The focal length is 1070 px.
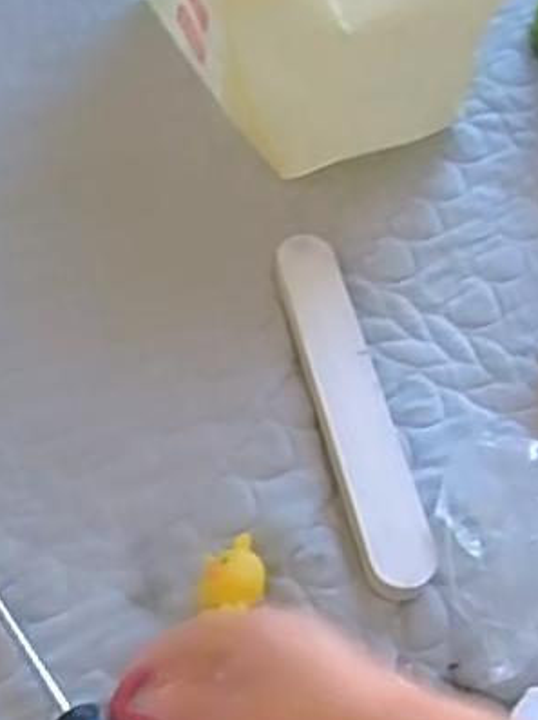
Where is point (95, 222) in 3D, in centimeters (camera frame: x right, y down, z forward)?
(-12.1, -9.6, 74.8)

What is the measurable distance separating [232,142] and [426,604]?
36.5cm

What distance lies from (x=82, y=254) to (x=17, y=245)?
1.76 inches

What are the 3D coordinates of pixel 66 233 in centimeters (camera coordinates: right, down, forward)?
(-14.1, -8.8, 74.4)

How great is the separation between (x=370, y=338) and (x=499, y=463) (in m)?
0.12

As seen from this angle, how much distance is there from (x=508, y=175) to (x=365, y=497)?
298 mm

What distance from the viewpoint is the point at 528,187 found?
2.572ft

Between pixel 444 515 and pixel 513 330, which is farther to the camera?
pixel 513 330

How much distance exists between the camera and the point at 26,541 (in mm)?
617

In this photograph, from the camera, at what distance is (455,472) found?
64.7 cm

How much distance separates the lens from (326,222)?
29.72 inches

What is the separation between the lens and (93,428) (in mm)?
672

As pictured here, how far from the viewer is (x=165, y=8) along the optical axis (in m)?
0.85

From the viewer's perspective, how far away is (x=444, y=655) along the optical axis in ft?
1.95

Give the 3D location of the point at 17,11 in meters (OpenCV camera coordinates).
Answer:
(-0.202, -0.279, 0.862)

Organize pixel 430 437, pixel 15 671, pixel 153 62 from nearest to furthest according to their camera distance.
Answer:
1. pixel 15 671
2. pixel 430 437
3. pixel 153 62

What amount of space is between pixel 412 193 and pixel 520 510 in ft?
0.86

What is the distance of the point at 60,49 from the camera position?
838mm

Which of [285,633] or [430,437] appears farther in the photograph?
[430,437]

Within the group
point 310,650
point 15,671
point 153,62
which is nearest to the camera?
point 310,650

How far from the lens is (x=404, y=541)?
1.991ft

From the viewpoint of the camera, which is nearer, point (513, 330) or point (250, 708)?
point (250, 708)

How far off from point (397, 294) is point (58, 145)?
0.890 ft
